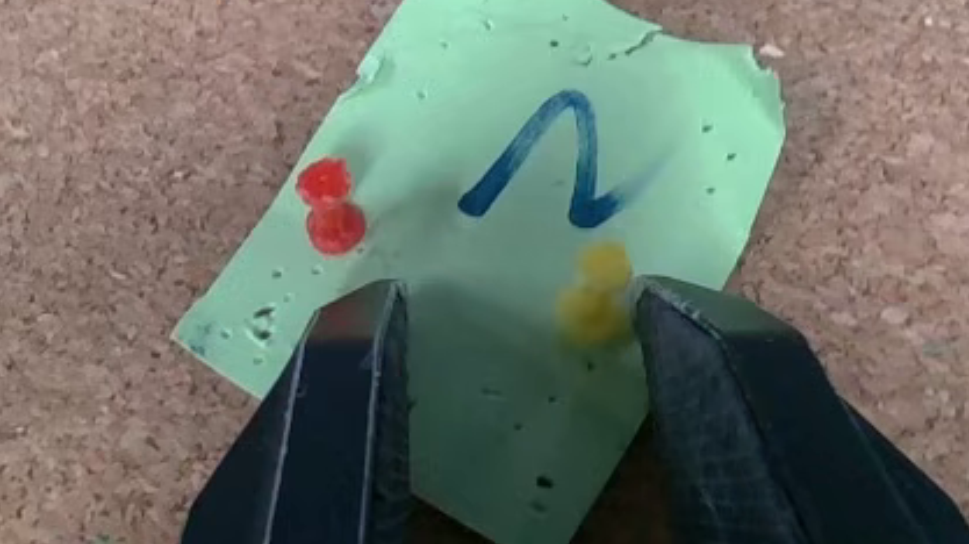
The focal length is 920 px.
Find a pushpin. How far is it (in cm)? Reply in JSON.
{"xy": [338, 224], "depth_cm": 11.4}
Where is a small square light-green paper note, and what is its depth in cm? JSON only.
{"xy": [498, 56], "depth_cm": 12.8}
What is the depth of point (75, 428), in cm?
10.5
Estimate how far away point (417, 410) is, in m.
0.105
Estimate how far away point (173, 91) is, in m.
0.130
